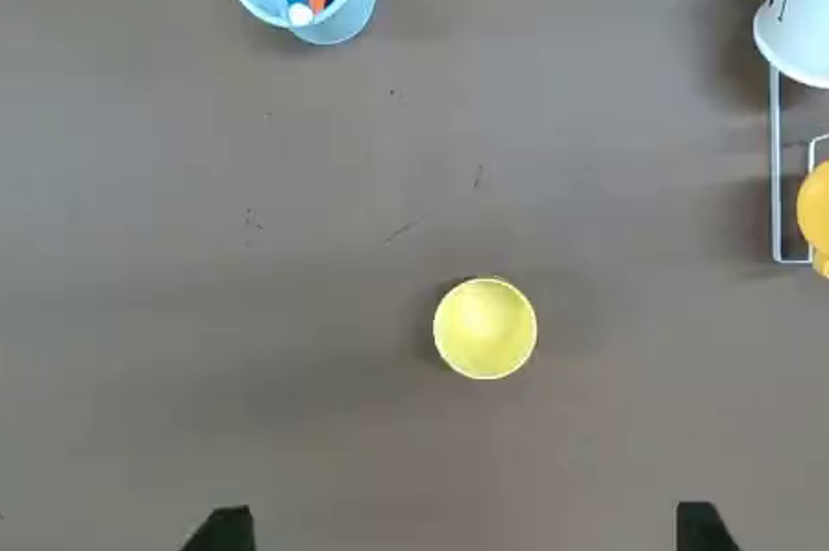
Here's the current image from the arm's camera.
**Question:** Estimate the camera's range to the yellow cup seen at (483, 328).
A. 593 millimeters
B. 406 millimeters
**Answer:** A

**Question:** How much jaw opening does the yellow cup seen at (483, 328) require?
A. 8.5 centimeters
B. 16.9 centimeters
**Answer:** A

